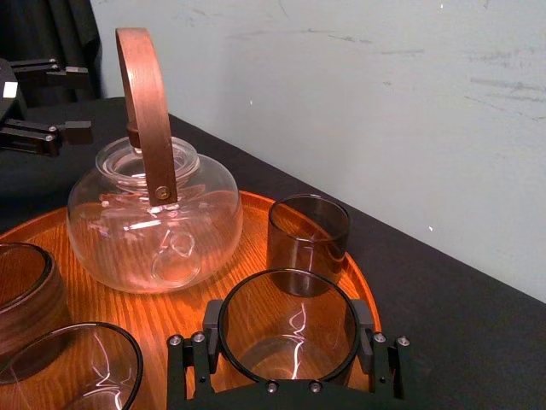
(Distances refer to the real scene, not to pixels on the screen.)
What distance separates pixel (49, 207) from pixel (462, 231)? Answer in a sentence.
It's about 17.4in.
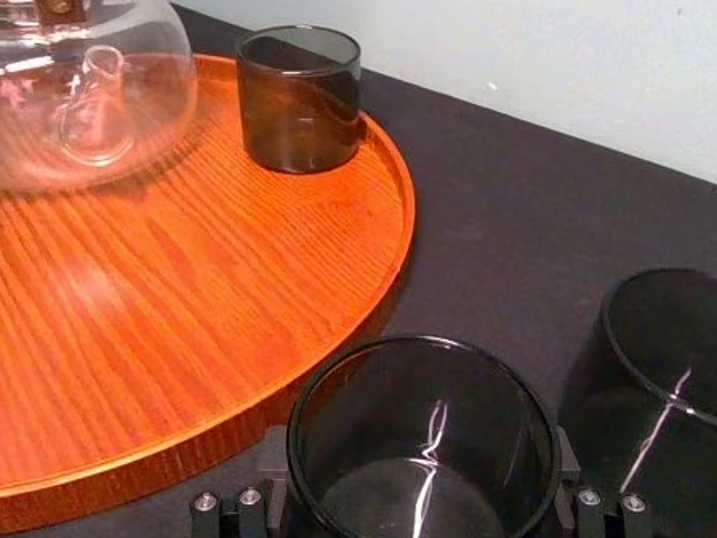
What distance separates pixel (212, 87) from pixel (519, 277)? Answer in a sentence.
It's about 10.1in.
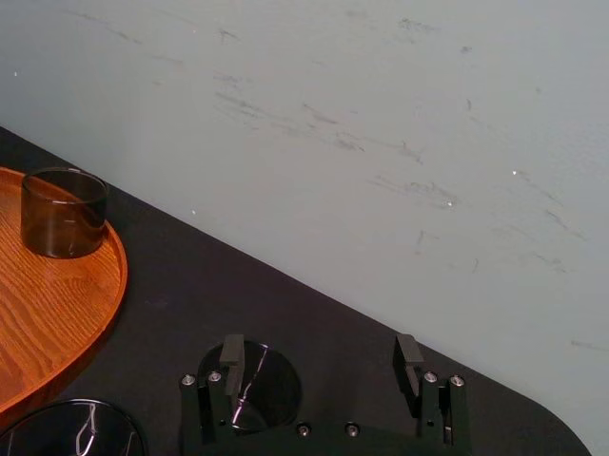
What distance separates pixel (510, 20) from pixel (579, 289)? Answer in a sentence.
It's about 10.2in.
